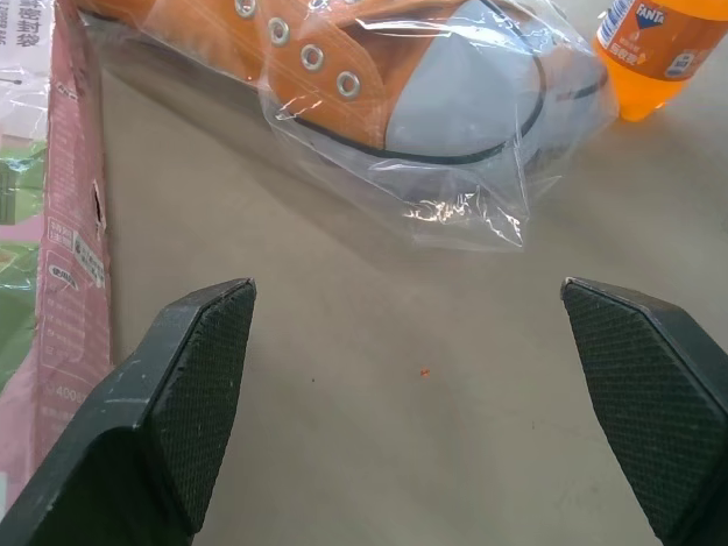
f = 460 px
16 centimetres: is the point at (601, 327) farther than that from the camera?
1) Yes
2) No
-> 2) No
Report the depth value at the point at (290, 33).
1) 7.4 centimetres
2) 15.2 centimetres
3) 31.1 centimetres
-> 2) 15.2 centimetres
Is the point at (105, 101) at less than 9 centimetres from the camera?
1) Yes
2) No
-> 2) No
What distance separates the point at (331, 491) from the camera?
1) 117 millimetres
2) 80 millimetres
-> 1) 117 millimetres
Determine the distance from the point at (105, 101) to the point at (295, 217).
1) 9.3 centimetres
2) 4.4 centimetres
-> 1) 9.3 centimetres
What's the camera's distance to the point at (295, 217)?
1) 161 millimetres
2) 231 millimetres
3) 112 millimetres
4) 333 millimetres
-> 1) 161 millimetres
